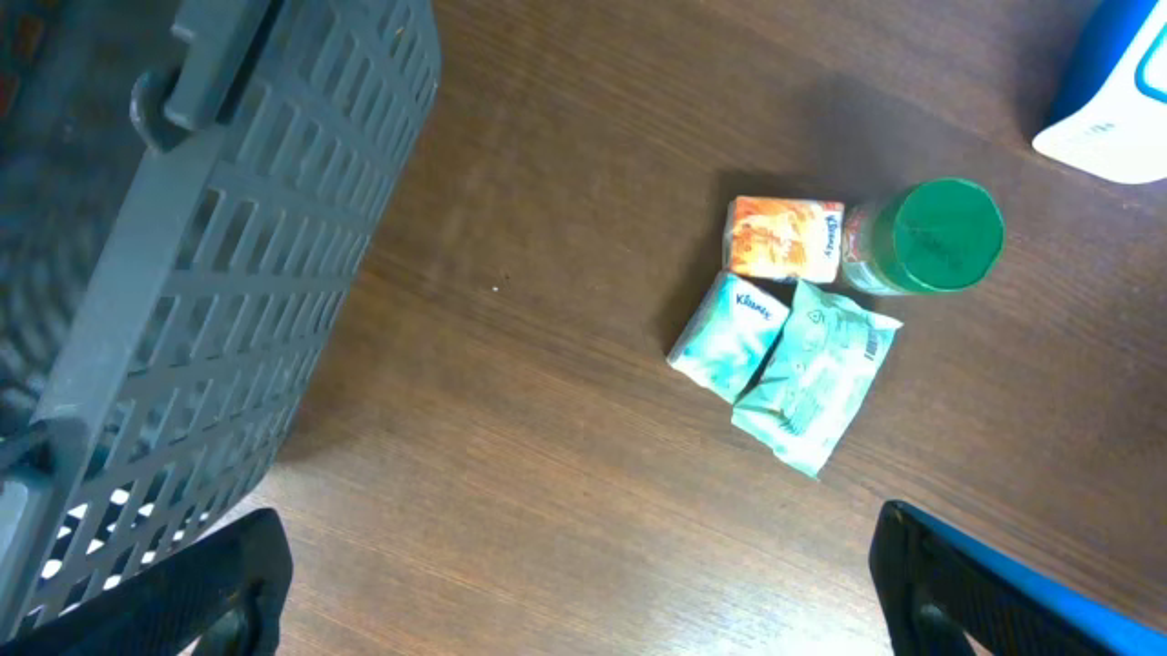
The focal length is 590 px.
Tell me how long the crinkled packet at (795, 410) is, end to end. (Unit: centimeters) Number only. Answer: 11.4
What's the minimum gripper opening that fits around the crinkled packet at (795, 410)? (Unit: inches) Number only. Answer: 2.6
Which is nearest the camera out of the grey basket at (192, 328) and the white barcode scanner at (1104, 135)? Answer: grey basket
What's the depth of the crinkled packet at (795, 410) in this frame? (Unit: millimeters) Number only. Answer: 384
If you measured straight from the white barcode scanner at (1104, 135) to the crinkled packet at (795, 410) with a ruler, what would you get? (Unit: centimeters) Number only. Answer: 27.0
